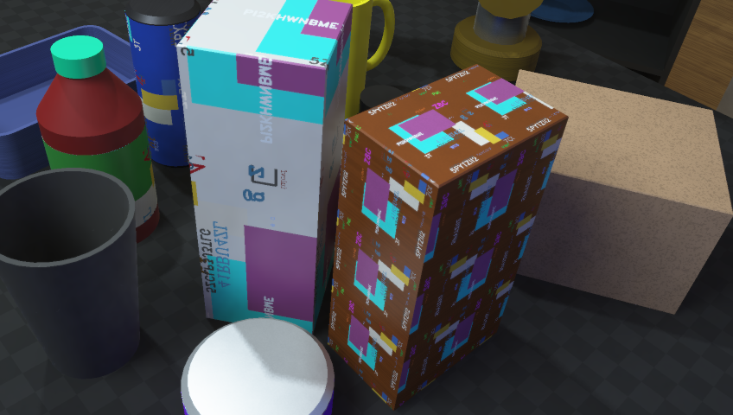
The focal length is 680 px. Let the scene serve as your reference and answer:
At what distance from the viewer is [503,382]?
431mm

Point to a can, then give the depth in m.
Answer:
(161,72), 0.499 m

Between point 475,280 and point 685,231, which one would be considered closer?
point 475,280

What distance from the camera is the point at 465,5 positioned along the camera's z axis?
845mm

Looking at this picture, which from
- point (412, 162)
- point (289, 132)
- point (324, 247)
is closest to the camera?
point (412, 162)

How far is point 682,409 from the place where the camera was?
0.428 meters

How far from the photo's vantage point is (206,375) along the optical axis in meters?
0.376

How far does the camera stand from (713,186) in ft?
1.451

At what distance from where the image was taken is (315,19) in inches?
13.72

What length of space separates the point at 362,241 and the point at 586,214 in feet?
0.579

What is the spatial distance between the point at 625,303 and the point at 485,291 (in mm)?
148

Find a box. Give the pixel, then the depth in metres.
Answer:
[265, 151], 0.350 metres

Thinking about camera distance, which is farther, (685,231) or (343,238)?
(685,231)

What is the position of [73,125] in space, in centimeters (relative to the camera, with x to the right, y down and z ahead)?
(-18.0, -5.0, 42.0)

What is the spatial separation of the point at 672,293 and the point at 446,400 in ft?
0.601

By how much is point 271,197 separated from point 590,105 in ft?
0.868

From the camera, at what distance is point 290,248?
393mm

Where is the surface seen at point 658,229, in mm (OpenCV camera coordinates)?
(190, 14, 445)

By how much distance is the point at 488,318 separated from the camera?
17.05 inches
